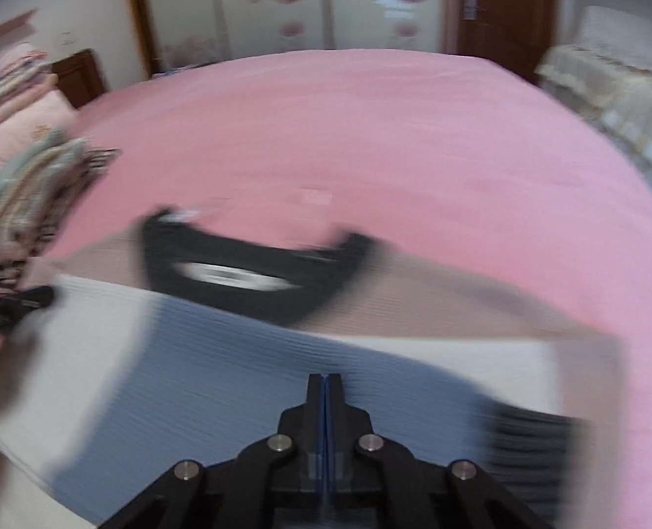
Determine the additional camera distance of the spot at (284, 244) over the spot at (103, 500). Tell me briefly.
That's about 12.3 centimetres.
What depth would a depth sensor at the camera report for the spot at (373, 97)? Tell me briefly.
Roughly 42.9 centimetres from the viewpoint.
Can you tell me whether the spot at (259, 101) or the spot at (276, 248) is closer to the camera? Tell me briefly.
The spot at (276, 248) sits closer.
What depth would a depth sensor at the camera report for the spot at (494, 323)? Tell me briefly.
Roughly 13.9 centimetres.
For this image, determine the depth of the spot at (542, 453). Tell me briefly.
Somewhere near 8.5 centimetres.
